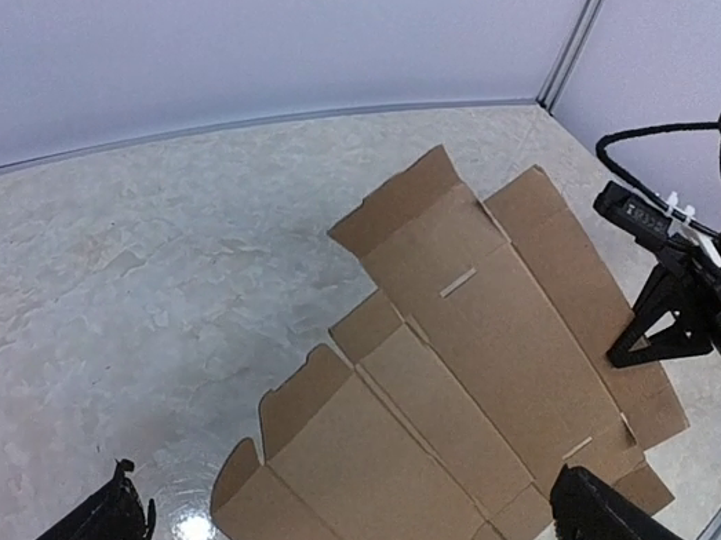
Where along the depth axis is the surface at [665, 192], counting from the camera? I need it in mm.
754 mm
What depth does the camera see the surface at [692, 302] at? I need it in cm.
28.2 cm
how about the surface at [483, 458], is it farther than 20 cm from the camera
Yes
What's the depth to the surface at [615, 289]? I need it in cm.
31.1 cm
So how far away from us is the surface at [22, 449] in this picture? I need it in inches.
11.9 in
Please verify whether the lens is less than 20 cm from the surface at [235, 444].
No
